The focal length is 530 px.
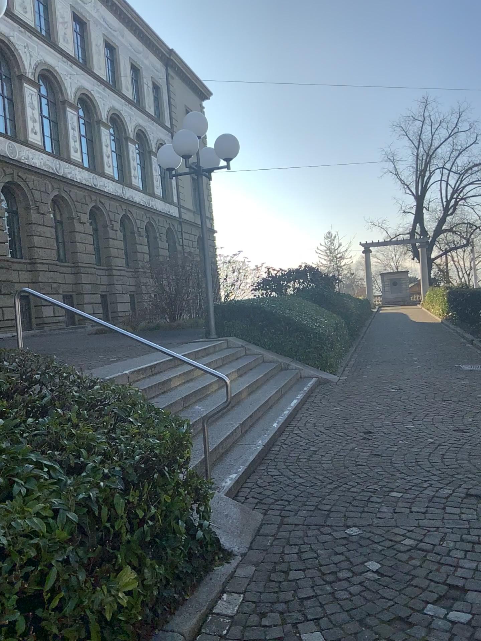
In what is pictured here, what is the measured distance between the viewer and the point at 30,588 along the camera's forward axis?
1833 millimetres

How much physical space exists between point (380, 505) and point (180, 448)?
1.65 metres

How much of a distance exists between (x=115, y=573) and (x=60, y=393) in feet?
3.55

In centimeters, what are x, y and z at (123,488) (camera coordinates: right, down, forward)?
(-56, 84, 256)

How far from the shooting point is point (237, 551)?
332 centimetres

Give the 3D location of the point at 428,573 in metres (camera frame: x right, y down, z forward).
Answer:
(1.03, 1.42, 2.90)

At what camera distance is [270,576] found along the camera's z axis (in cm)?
302

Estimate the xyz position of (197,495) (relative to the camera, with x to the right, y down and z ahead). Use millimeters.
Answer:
(-247, 1087, 3170)

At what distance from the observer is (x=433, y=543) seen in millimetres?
3225

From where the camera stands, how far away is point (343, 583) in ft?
9.45

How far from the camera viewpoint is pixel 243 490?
4293 mm

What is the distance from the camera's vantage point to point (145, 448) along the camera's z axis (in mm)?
2779

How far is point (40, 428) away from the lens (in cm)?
254

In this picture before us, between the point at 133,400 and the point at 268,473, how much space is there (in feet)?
5.98

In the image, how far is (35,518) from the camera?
6.58 ft
